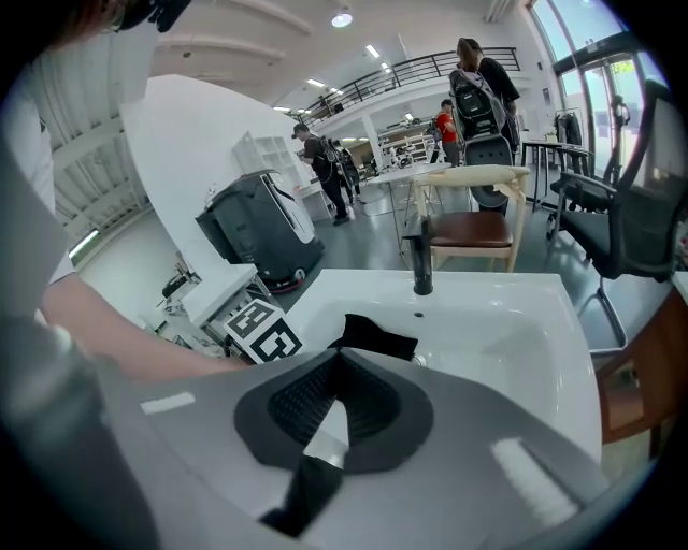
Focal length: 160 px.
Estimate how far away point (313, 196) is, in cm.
294.1
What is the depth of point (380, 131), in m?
4.588
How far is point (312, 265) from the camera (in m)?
1.656
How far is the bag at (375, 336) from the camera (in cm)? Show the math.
Actual size ≈ 20.1 cm
Edges: (344, 331), (418, 343)
Apparent size = √((418 - 344)² + (343 - 331)²) = 75 px
Distance = focal length × actual size / apparent size = 160 × 20.1 / 75 = 42.9 cm
